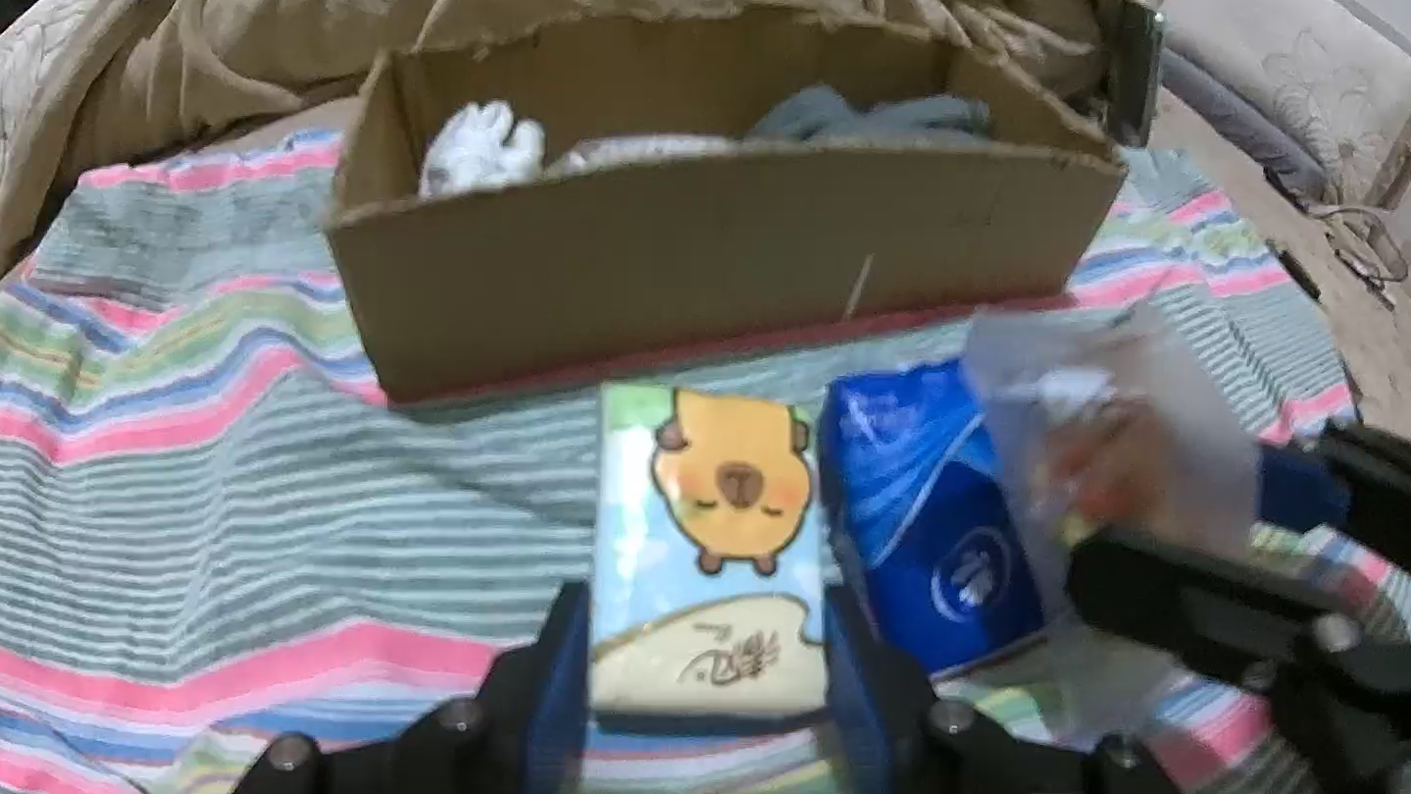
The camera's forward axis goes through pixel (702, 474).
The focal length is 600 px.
> In m, what is the displacement from the camera's optical center to the cartoon capybara? Use the axes x right, y up, z backward.
(0.006, -0.003, -0.114)
> Hey, could you tell me where the blue tissue pack sits relative to the gripper camera? Give me x, y, z in m, with the axes defined as x right, y up, z backward.
(0.049, -0.019, -0.124)
